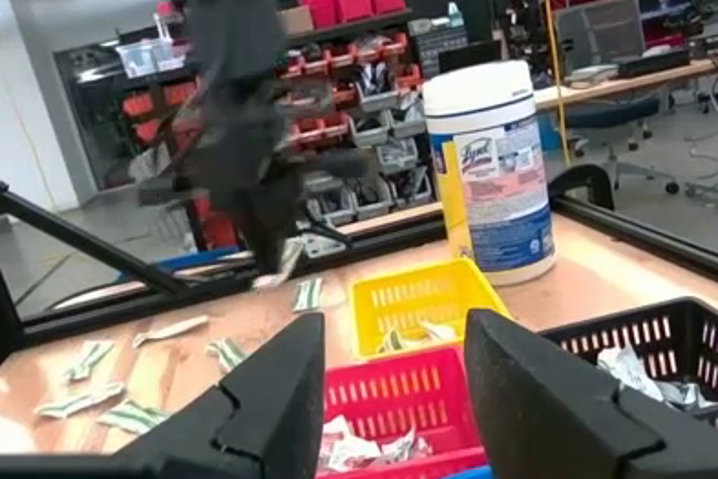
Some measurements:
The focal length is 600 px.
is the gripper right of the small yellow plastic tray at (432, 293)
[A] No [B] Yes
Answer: A
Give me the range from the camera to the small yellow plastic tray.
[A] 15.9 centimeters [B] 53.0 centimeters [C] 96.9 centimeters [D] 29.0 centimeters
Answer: B
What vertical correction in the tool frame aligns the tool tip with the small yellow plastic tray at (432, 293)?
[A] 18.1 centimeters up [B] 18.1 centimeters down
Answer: B
